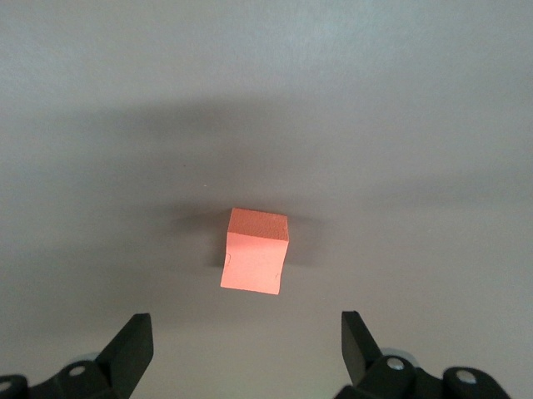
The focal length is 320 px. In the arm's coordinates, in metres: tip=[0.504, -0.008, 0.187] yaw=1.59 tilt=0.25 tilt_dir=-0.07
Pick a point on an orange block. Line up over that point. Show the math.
Orange block: at (258, 234)
Where the gripper would land: (260, 191)
Offset right in the image ≈ 0.000 m
Offset up in the image ≈ -0.024 m
Image right, in the arm's axes = (cos(yaw), sin(yaw)) = (cos(1.59), sin(1.59)) = (-0.019, 1.000)
Image up, in the arm's axes = (-sin(yaw), cos(yaw)) = (-1.000, -0.019)
Move = offset right × image right + offset up × image up = 0.000 × (-0.019, 1.000) + (-0.024) × (-1.000, -0.019) = (0.024, 0.000) m
Target = tip + move = (0.504, -0.008) + (0.024, 0.000) = (0.528, -0.008) m
Distance to move = √(0.024² + 0.000²) = 0.024 m
Lined up already (within 0.02 m)? 0.024 ≥ 0.02, so no
